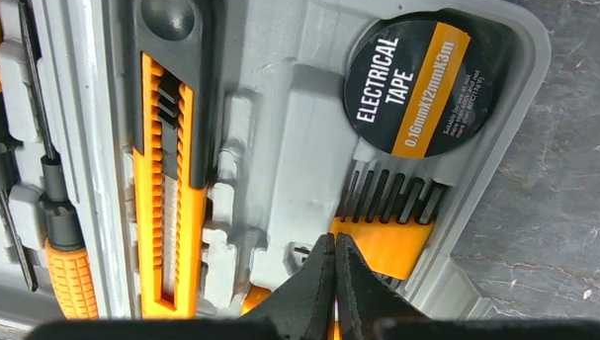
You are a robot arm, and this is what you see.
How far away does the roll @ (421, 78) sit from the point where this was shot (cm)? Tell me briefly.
It's about 11.8 centimetres away.

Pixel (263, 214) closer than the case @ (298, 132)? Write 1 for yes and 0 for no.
0

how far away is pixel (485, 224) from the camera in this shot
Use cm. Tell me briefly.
It's roughly 16.2 centimetres from the lens.

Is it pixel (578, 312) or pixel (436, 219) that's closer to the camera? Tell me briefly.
Pixel (436, 219), it seems.

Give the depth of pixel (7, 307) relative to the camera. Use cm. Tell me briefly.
I'd say 22.3 centimetres.

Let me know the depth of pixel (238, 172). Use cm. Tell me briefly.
Pixel (238, 172) sits about 15.8 centimetres away.

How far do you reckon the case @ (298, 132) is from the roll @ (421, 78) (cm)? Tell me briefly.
Approximately 4.1 centimetres.

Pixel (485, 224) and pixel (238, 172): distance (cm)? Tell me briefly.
roughly 9.8 centimetres

